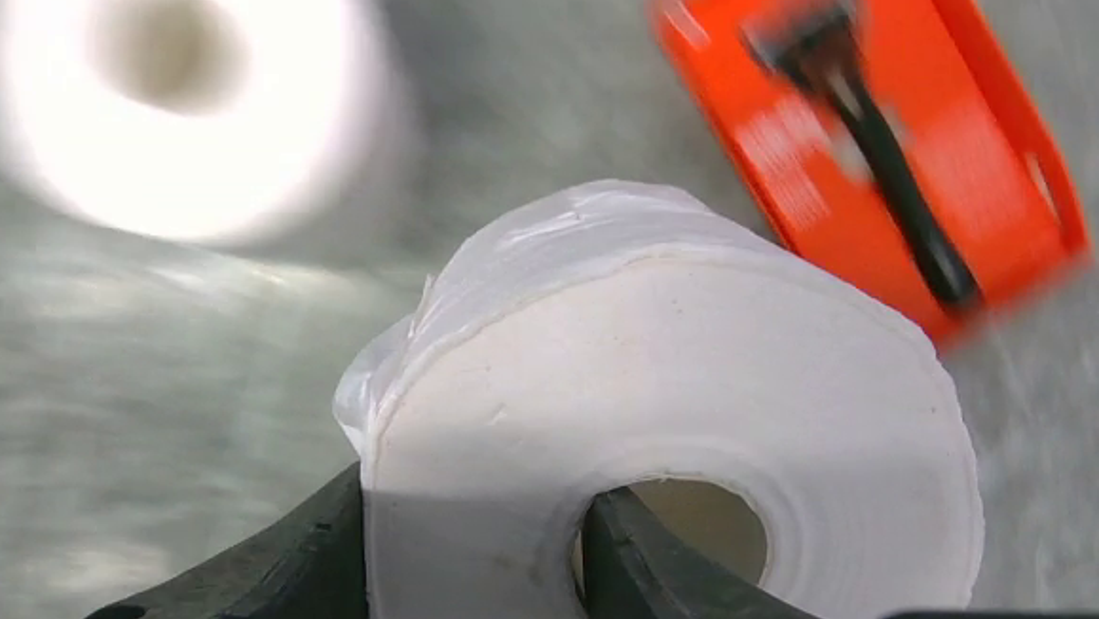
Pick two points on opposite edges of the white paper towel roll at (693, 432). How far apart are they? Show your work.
Real span: about 9.9 cm
Opposite edges: (368, 600), (909, 321)
Apparent span = sqrt((909 - 368)^2 + (600 - 321)^2) = 609 px
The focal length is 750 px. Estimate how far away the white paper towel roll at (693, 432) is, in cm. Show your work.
Distance from the camera = focal length * real span / apparent span = 750 * 9.9 / 609 = 12.2 cm
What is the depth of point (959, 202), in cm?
29.8
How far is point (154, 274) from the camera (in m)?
0.321
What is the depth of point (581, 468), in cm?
12.2
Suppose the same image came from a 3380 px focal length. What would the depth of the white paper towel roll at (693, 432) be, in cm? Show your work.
Distance from the camera = focal length * real span / apparent span = 3380 * 9.9 / 609 = 54.9 cm
